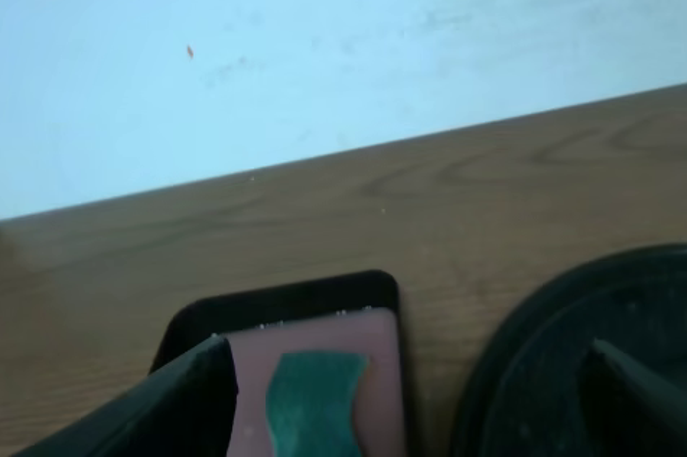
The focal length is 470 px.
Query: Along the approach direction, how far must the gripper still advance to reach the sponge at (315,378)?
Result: 16.3 cm
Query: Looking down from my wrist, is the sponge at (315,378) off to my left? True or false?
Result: true
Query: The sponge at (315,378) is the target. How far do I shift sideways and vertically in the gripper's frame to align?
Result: left: 6.3 cm, then down: 18.1 cm
